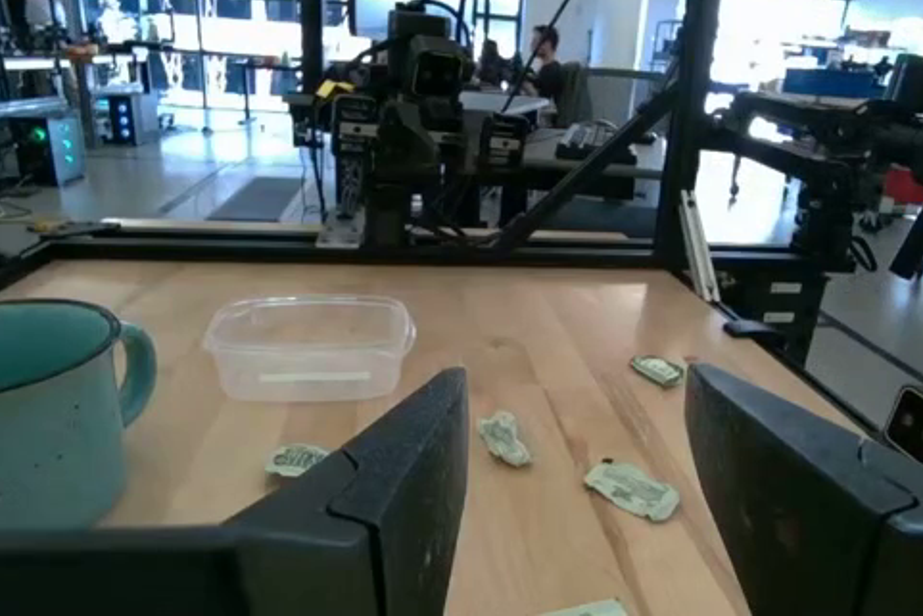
the teal mug side relative to gripper (left/right) ... Left
Cam-frame TCP up/down to face the teal mug ... Down
fingertip plane to the teal mug ... 14 cm
